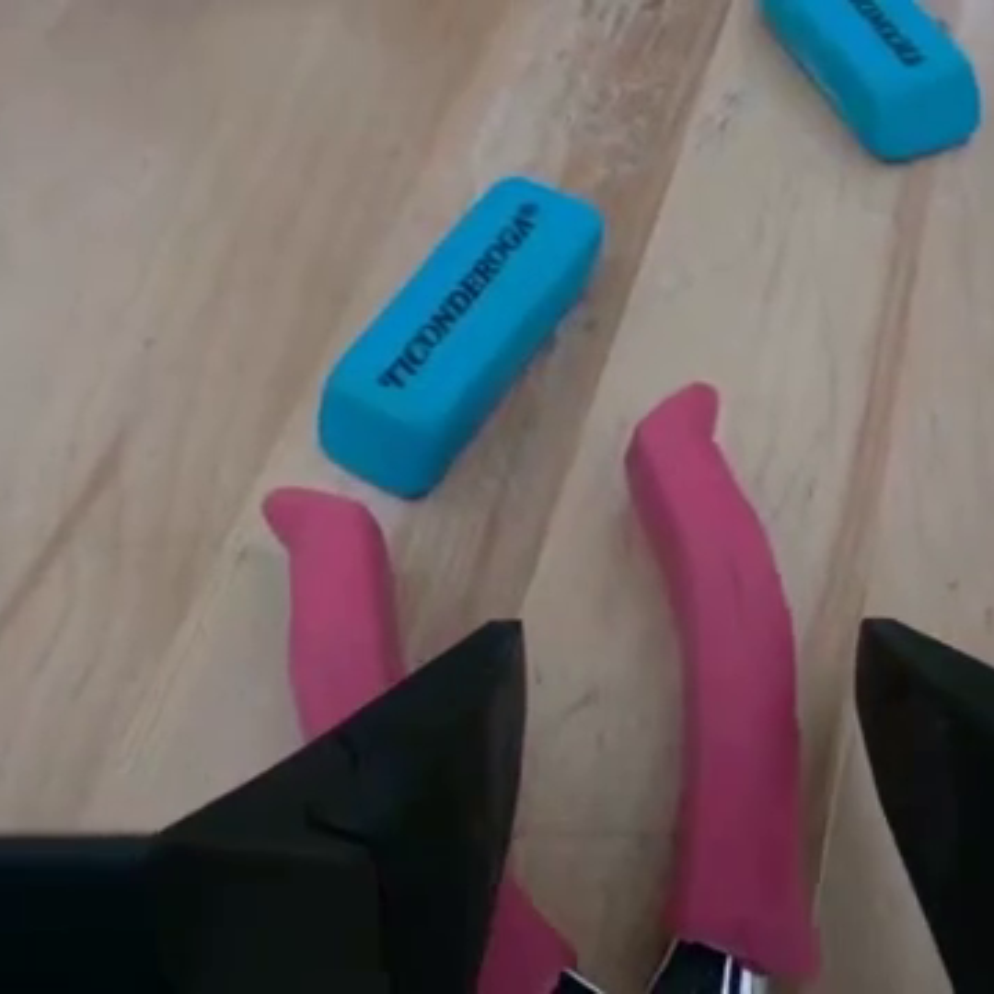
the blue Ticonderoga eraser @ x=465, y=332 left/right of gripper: left
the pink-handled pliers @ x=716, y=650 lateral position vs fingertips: 0.1 inches right
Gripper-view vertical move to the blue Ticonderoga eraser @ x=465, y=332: up
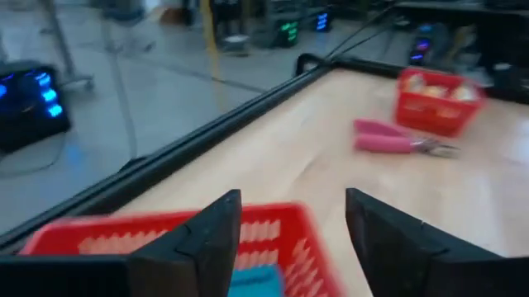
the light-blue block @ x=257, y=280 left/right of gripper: left
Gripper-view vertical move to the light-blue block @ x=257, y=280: down
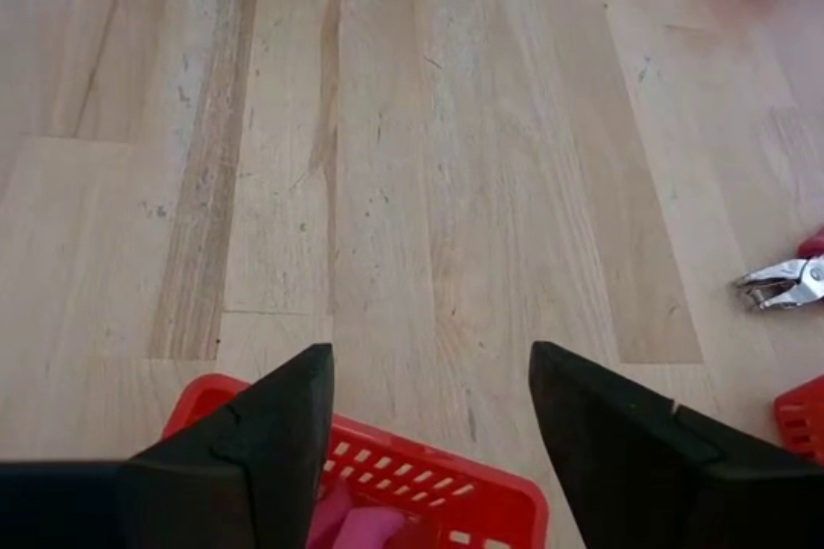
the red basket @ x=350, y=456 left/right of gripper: left
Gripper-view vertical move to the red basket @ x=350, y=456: down
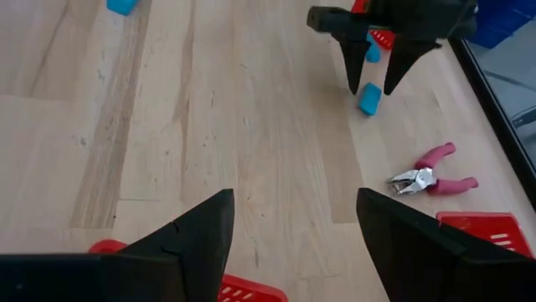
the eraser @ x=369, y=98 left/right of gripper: right
